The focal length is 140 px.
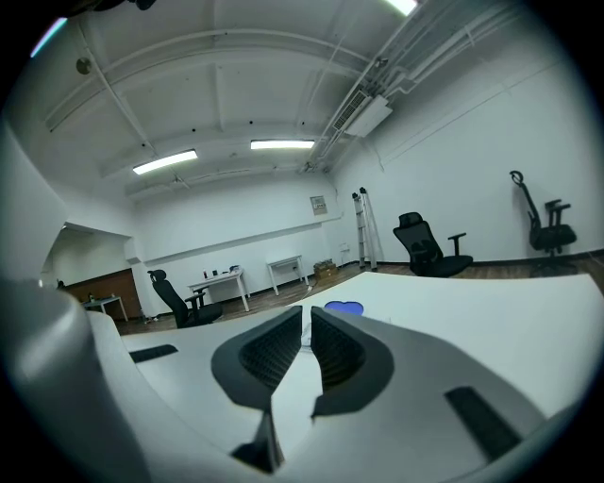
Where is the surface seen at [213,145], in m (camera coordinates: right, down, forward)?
(-1.642, -1.680, 2.050)

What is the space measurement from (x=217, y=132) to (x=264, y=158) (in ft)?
4.207

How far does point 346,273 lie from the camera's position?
3.298 metres

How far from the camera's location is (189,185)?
2824 mm

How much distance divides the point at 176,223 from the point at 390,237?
489.3cm

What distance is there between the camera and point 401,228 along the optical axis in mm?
1598

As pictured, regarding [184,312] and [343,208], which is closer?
[184,312]

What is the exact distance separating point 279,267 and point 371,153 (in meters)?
3.410

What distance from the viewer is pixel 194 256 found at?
9.377ft

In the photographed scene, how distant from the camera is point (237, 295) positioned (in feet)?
10.073

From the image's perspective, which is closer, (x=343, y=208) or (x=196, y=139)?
(x=196, y=139)

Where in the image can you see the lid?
[344,308]

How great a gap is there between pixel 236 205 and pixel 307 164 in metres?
2.010

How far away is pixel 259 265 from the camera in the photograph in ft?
10.924

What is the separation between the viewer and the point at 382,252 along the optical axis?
299.1cm

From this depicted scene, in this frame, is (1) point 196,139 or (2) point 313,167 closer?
(1) point 196,139

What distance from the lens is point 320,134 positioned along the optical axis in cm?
272.5

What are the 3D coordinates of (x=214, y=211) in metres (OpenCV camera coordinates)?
(-2.149, -0.640, 3.052)
